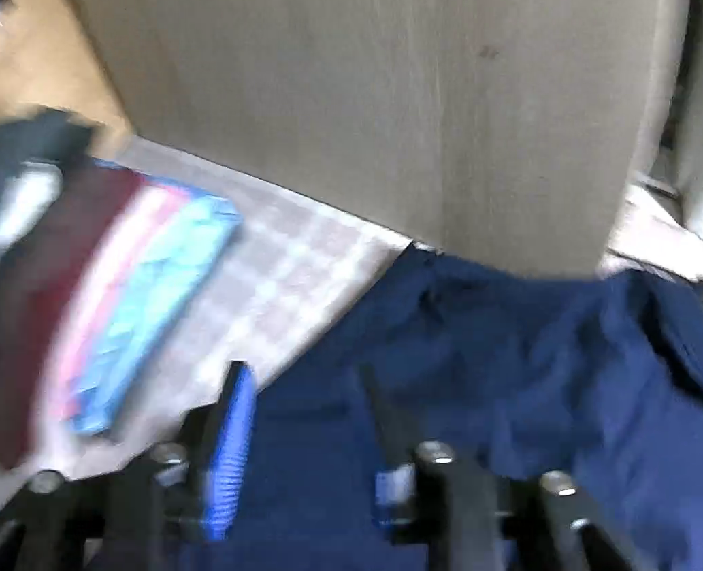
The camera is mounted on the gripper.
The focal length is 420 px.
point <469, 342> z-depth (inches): 9.8
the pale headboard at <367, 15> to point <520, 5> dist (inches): 3.6
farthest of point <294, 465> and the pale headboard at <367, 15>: point <294, 465>
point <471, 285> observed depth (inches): 10.5
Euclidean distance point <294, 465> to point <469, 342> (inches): 5.1
